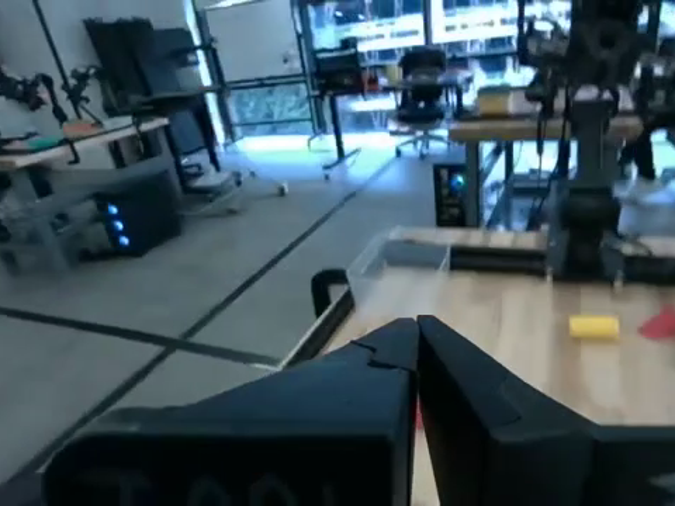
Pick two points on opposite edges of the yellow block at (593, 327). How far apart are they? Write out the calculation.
True size ≈ 6.4 cm
Endpoints: (570, 327), (619, 327)
Apparent size = 619 − 570 = 49 px
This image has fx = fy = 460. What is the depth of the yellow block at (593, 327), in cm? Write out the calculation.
Depth = focal length × true size / apparent size = 460 × 6.4 / 49 = 60.1 cm
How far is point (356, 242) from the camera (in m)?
3.018
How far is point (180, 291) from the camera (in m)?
2.684
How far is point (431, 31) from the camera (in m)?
4.274
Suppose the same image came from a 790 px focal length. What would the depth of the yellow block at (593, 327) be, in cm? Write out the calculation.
Depth = focal length × true size / apparent size = 790 × 6.4 / 49 = 103.2 cm
